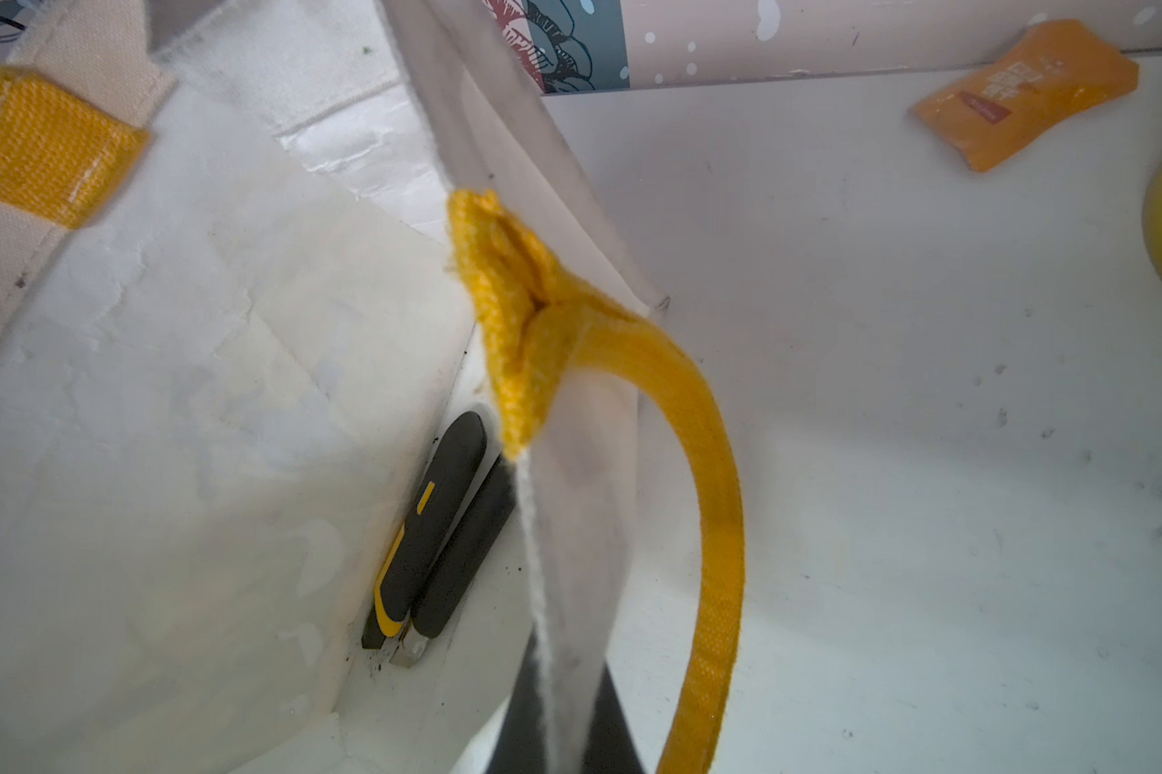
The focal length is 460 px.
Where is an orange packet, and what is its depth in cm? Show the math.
Location: (1063, 70)
Edge pixels: (1007, 54), (1047, 128)
Size in pixels = √((1047 − 1007)² + (128 − 54)²) = 84 px
Actual size ≈ 5.1 cm
Depth = focal length × actual size ÷ size in pixels = 460 × 5.1 ÷ 84 = 27.9 cm
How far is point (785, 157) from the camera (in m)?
0.321
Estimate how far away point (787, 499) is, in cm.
25.3
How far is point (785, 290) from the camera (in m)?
0.291
